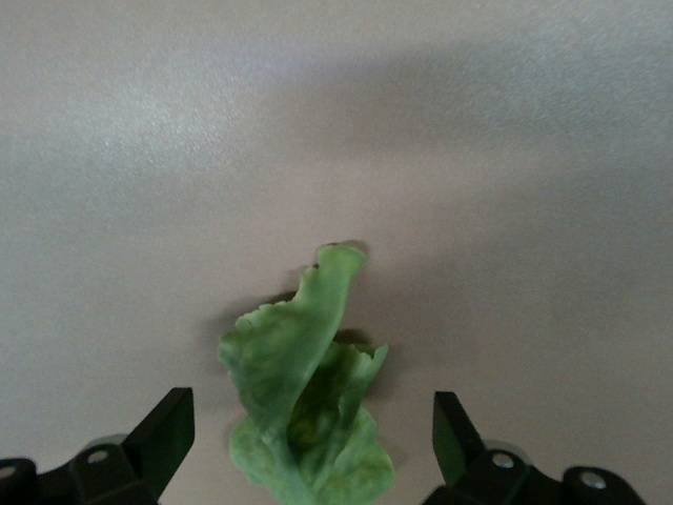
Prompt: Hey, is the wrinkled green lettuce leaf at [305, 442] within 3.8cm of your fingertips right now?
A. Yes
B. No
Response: A

